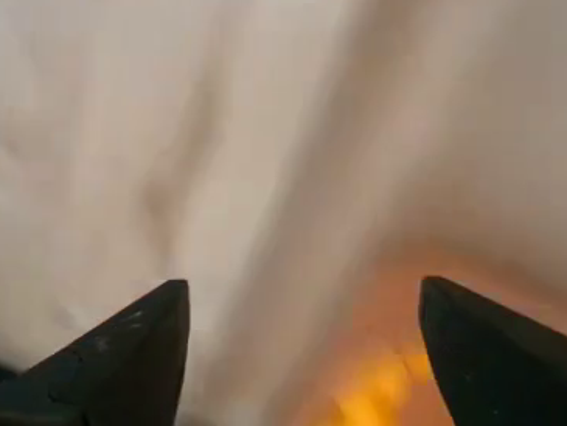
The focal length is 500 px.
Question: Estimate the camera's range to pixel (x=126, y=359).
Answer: Approximately 69 mm.

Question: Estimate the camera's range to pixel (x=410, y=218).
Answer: Approximately 223 mm.

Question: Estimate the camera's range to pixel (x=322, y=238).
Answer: Approximately 233 mm.

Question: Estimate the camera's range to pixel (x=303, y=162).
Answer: Approximately 218 mm.

